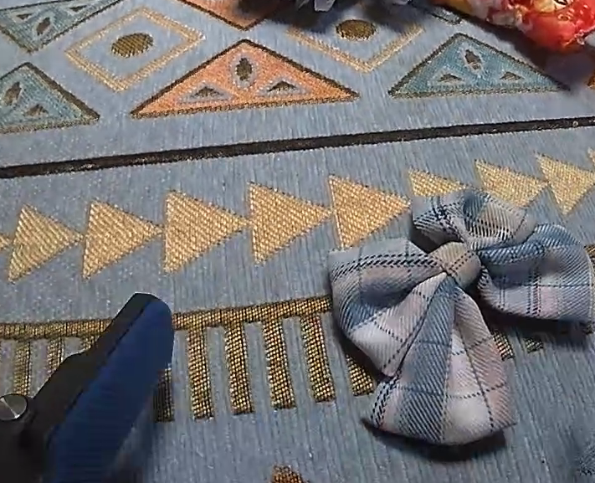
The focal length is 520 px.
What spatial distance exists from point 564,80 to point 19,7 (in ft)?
0.898

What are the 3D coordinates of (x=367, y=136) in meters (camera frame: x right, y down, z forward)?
(0.025, -0.037, 0.181)

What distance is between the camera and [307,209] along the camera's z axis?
0.537 feet

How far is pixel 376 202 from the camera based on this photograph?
166 millimetres

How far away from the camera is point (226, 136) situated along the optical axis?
17.8 centimetres

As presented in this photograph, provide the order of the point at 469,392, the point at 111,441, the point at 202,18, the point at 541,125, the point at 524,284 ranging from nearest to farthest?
the point at 111,441 < the point at 469,392 < the point at 524,284 < the point at 541,125 < the point at 202,18

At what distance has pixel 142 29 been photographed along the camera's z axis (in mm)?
209

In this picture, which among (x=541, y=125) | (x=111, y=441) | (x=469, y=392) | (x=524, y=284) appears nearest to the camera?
(x=111, y=441)

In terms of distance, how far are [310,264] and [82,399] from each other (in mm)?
86

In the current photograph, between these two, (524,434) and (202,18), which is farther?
(202,18)

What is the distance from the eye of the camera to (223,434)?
0.127 m

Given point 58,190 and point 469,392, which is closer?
point 469,392

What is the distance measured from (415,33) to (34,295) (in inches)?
7.42

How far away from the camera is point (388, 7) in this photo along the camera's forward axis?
0.739 feet

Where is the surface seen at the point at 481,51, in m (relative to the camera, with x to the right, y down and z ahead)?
(0.083, -0.086, 0.212)

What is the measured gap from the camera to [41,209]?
15.8 centimetres

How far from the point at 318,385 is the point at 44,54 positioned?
0.178m

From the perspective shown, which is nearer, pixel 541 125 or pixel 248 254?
pixel 248 254

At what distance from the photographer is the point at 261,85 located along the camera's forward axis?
0.192 meters

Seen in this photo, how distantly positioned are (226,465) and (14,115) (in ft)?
0.494

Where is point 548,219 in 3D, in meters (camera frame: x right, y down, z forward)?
(0.087, -0.006, 0.164)

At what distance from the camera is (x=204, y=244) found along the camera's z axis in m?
0.156
